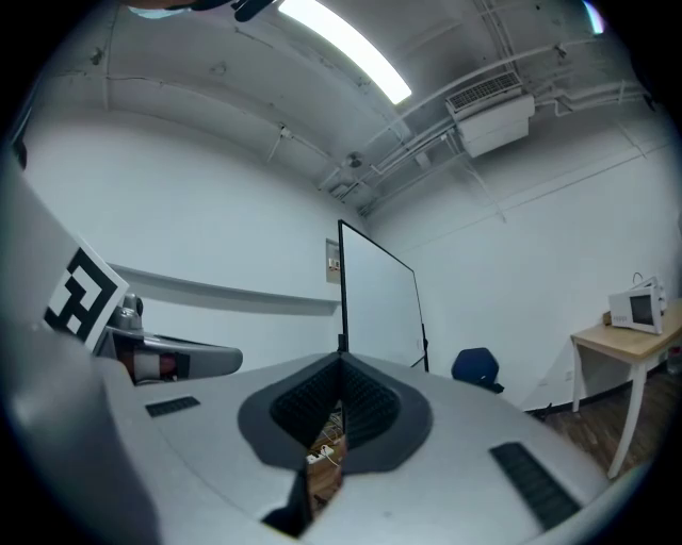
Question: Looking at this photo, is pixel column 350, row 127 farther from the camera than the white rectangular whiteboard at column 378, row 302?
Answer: Yes

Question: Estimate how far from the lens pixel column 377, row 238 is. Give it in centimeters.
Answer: Approximately 251.8 centimeters

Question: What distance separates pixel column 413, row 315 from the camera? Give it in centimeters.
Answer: Approximately 133.0 centimeters

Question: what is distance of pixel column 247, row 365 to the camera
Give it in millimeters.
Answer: Approximately 1047 millimeters

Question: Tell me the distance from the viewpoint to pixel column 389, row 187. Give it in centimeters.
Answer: Approximately 244.1 centimeters

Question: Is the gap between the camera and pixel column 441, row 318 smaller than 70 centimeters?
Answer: No

